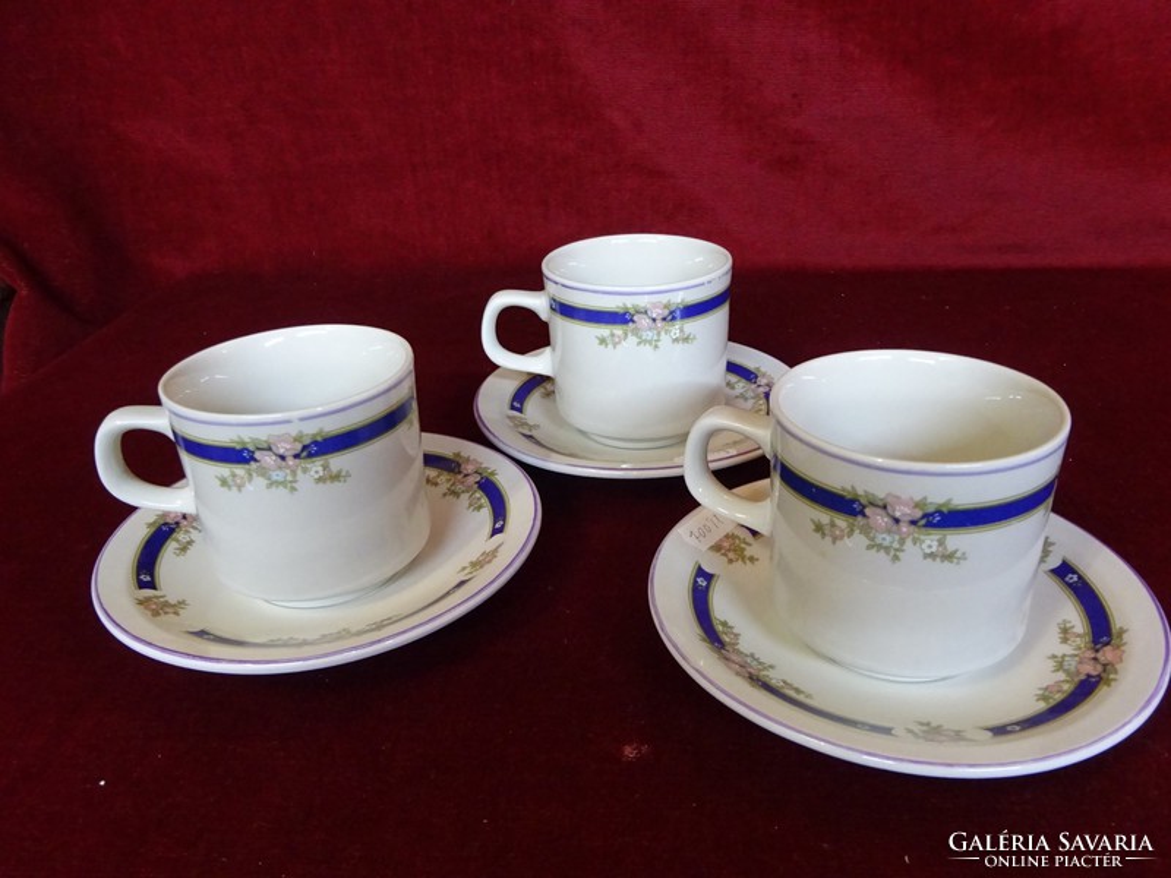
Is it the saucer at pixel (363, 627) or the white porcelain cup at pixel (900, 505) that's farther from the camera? the saucer
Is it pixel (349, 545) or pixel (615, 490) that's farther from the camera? pixel (615, 490)
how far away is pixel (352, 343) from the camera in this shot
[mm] 438 mm
